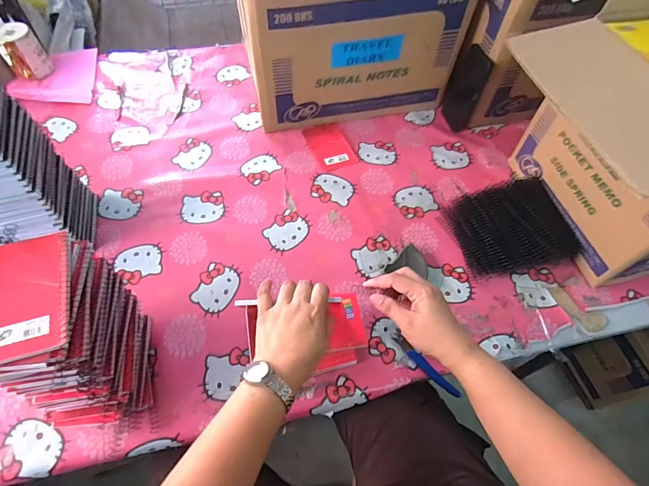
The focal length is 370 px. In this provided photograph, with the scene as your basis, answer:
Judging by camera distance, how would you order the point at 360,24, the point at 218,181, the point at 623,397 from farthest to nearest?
the point at 623,397 → the point at 218,181 → the point at 360,24

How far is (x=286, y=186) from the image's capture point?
733mm

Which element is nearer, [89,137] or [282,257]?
[282,257]

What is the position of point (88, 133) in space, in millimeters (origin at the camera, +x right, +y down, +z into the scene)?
(-499, -231, 792)

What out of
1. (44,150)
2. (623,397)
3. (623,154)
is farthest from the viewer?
(623,397)

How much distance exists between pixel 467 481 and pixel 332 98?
0.687 metres

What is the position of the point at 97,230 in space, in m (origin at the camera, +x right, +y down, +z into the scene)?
(-0.402, -0.022, 0.665)

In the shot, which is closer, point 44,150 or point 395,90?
point 44,150

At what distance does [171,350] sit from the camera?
56.0 cm

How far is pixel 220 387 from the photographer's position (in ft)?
1.762

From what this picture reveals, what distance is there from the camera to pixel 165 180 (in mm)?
734

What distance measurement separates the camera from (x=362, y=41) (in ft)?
2.222

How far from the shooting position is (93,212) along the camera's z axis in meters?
0.679

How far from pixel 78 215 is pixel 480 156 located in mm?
764

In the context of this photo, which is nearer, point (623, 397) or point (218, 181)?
point (218, 181)

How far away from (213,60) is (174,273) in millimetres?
587

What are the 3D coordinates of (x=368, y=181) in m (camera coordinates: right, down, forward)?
(0.087, -0.122, 0.745)

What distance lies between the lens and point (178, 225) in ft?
2.236

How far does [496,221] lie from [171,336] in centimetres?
57.7

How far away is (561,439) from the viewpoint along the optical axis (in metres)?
0.366

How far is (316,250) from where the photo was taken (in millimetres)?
665

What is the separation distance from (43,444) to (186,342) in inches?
8.23

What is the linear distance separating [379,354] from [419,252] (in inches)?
7.39
